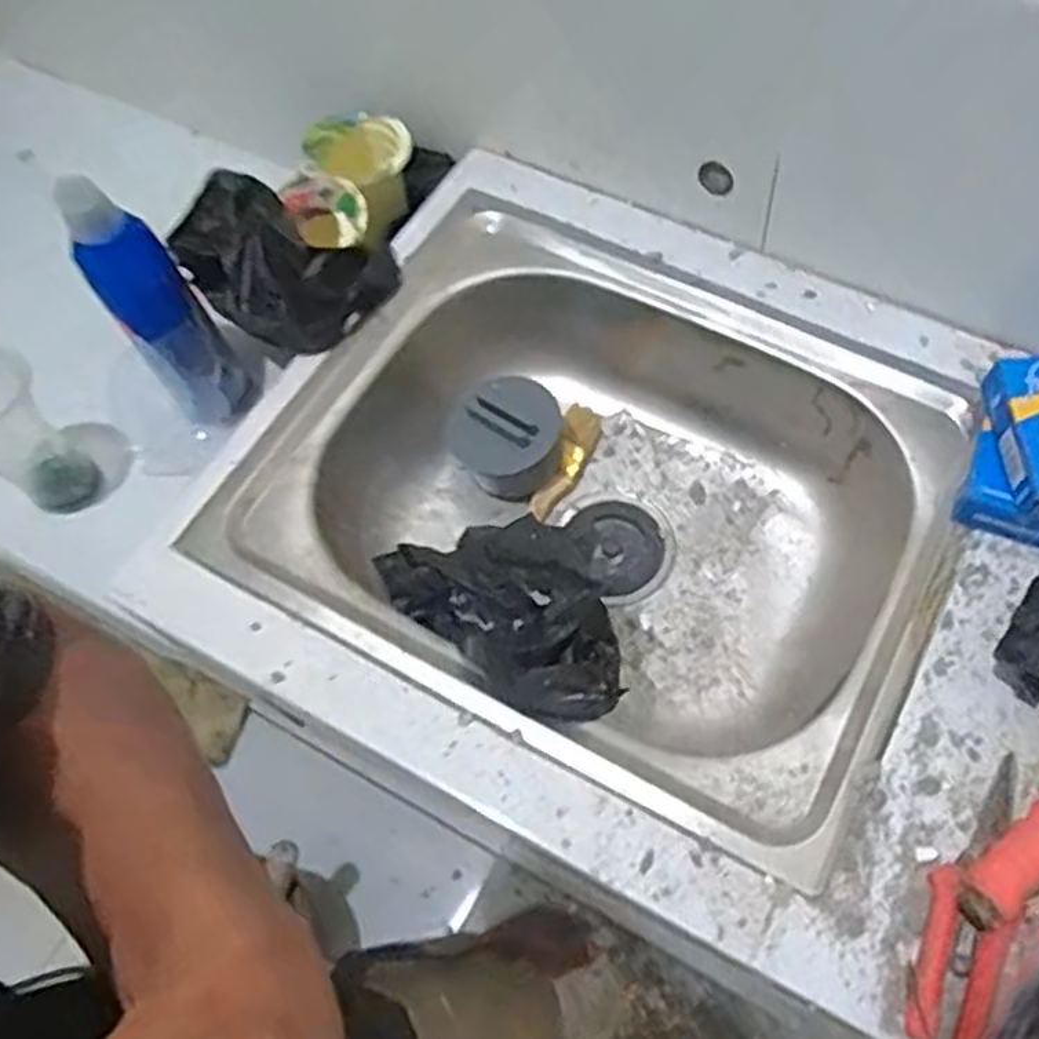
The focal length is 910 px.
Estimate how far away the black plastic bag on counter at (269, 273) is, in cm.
73.8
